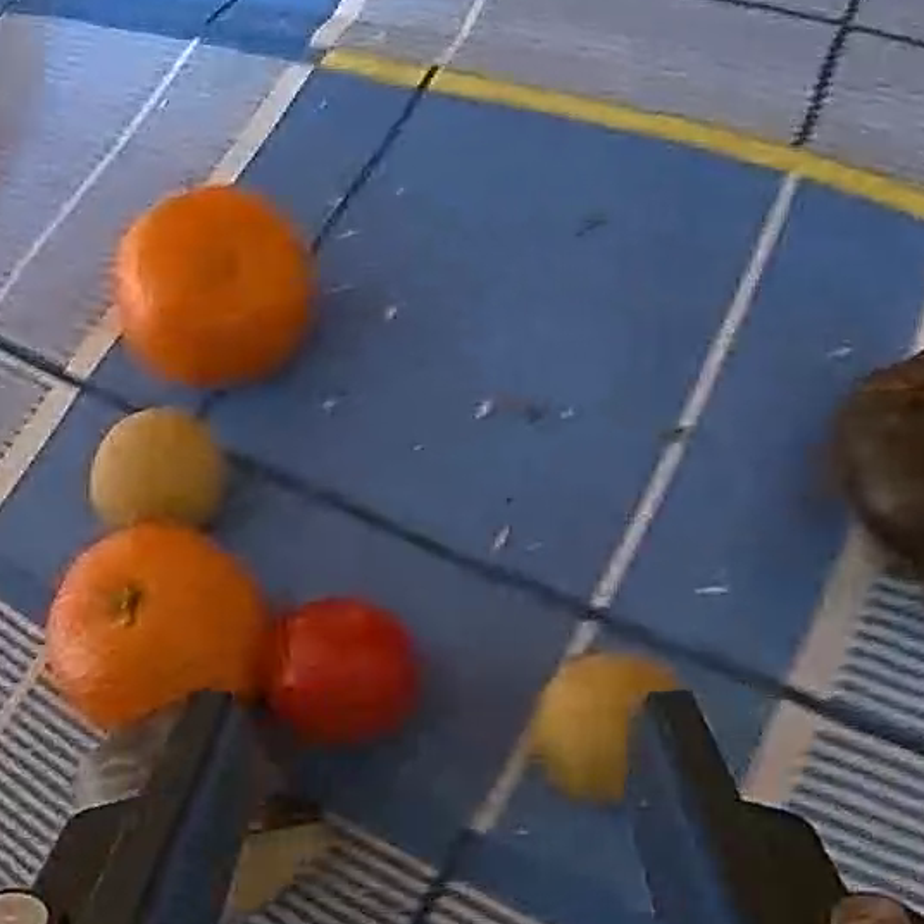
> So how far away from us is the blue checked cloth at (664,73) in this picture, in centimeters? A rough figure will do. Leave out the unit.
24
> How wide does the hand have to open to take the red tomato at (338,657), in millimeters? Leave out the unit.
24
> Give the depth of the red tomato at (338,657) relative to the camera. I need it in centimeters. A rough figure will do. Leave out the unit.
17
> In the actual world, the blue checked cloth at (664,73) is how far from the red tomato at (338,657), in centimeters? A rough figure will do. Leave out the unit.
16
